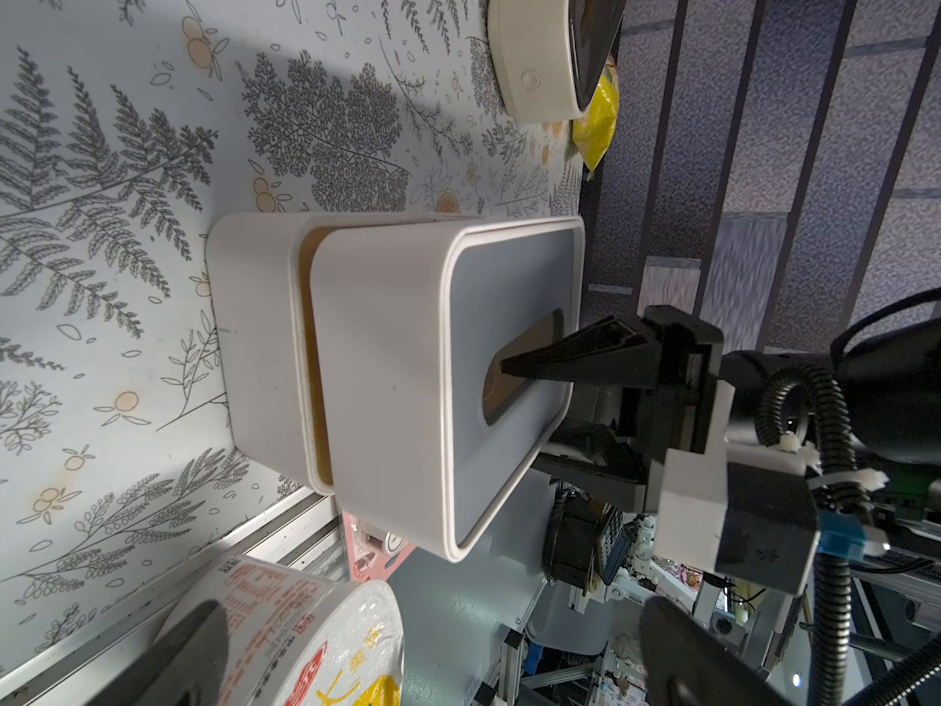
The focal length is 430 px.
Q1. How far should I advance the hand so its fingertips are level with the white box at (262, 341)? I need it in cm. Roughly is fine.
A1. Close to 11 centimetres.

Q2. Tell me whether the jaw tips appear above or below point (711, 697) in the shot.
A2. In the shot, the jaw tips are above point (711, 697).

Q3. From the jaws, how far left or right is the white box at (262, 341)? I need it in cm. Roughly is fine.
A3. Roughly 7 centimetres to the left.

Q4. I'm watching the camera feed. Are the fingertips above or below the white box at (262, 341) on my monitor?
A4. The fingertips appear below the white box at (262, 341) in the 2D image.

